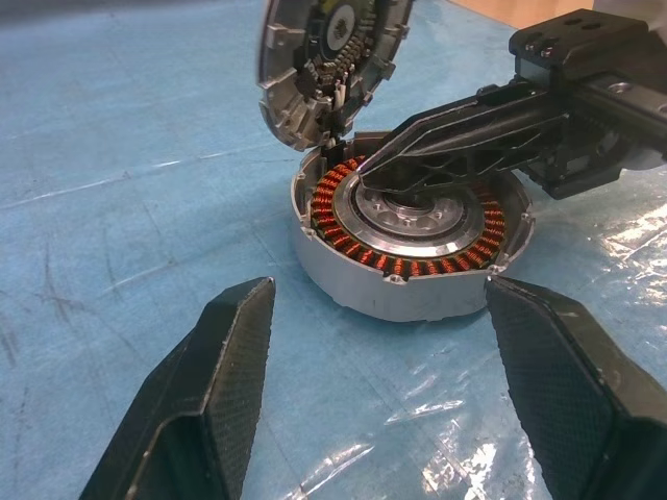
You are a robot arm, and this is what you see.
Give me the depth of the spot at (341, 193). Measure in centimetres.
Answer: 15.4
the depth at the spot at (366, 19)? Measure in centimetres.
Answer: 14.5
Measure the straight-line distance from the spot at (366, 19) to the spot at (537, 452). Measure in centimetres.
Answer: 14.2
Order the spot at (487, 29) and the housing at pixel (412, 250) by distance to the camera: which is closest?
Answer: housing at pixel (412, 250)
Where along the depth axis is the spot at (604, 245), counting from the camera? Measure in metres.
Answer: 0.179
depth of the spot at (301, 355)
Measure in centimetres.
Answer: 13.3
